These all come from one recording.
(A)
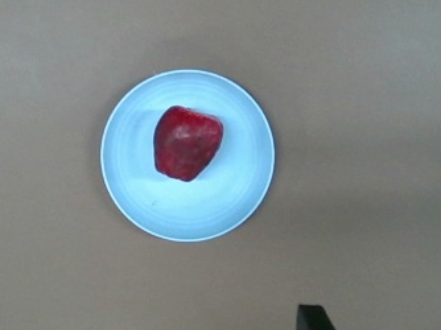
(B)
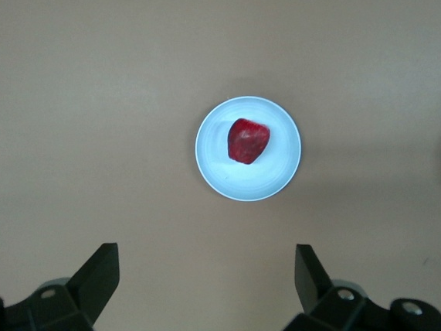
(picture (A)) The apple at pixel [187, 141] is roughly 68 millimetres across.
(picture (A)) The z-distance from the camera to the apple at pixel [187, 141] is 540 millimetres.
